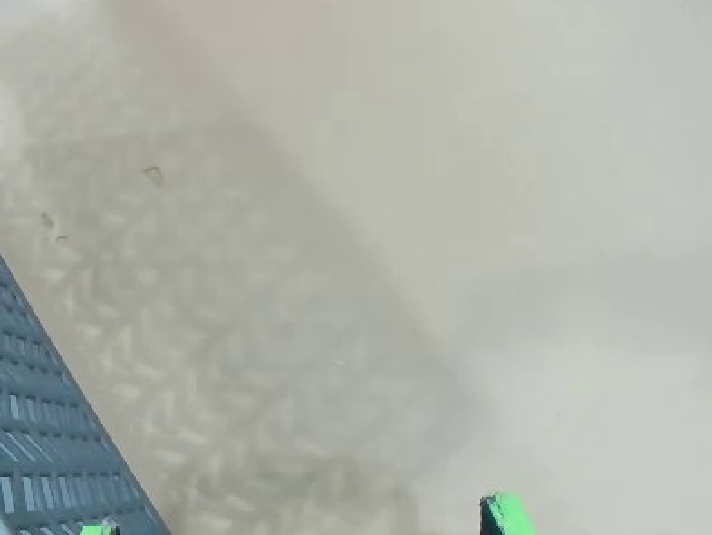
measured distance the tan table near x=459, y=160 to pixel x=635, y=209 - 0.084 m
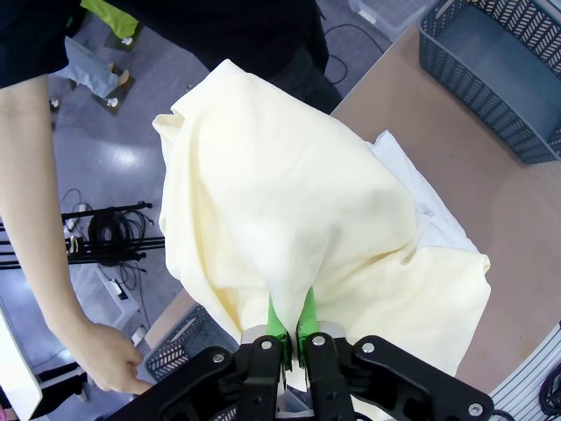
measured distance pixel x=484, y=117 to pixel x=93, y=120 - 2.278 m
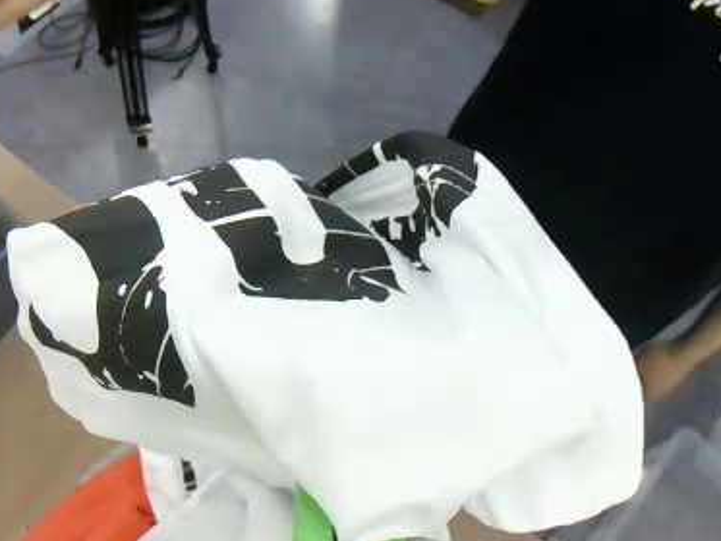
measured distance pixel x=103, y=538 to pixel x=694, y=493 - 1.546 m
